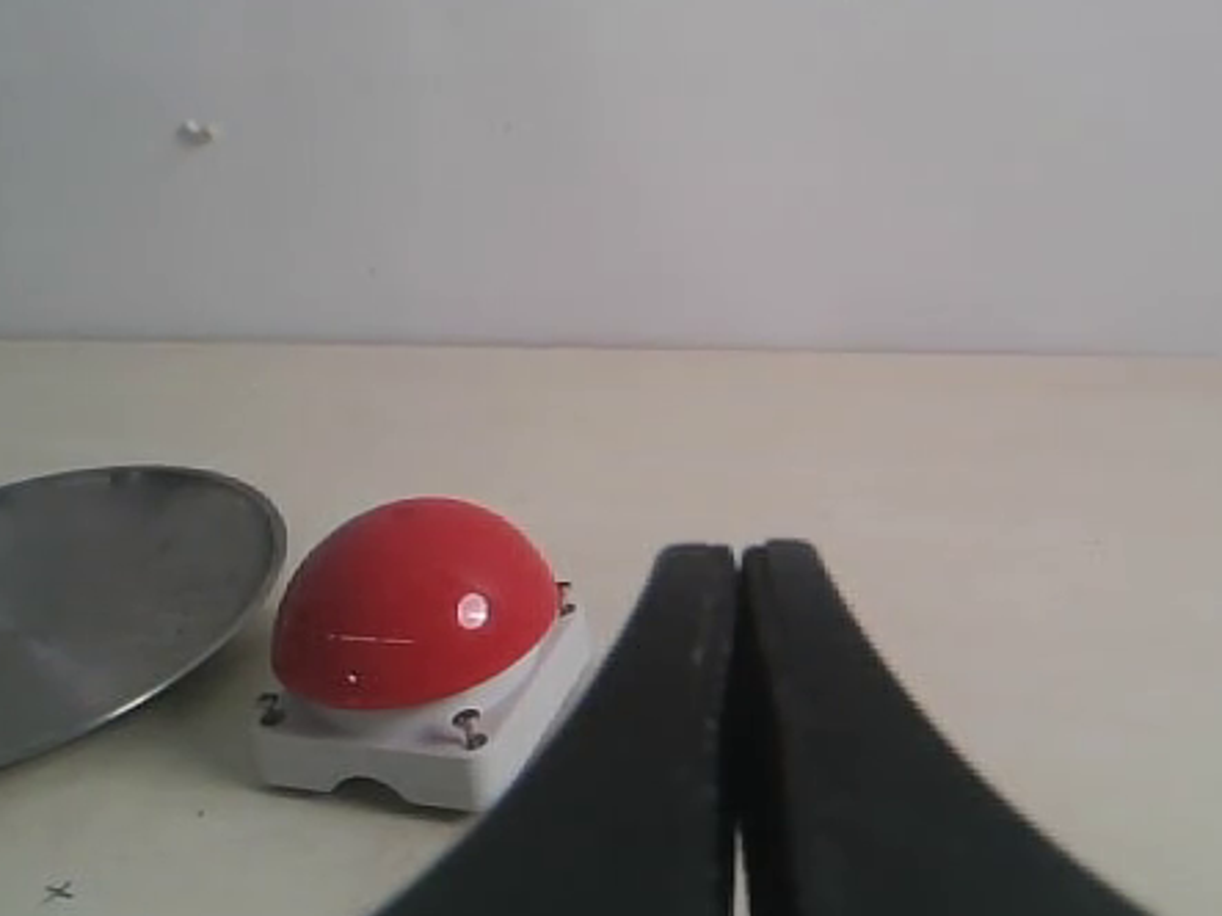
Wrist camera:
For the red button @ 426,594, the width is 9 cm.
